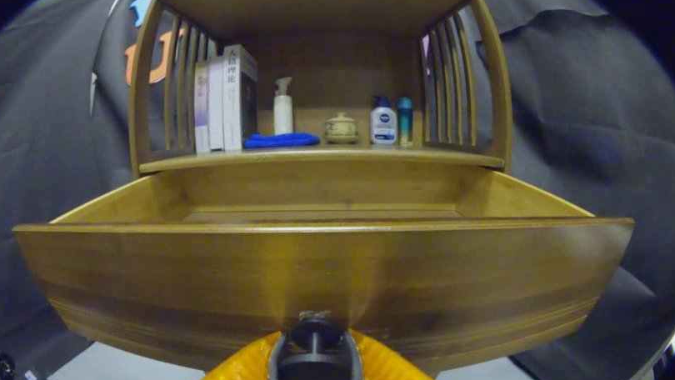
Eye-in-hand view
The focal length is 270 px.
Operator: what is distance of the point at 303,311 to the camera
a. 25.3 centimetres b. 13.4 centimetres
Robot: b
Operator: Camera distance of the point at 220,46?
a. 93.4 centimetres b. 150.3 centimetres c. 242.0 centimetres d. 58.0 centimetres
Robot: d
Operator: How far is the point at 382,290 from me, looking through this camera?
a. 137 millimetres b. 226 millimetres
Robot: a
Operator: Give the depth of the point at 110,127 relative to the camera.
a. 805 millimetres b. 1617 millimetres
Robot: a
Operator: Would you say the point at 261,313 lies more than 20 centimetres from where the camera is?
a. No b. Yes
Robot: a
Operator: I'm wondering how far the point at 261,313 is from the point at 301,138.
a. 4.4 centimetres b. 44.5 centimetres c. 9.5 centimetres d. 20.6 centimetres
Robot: b
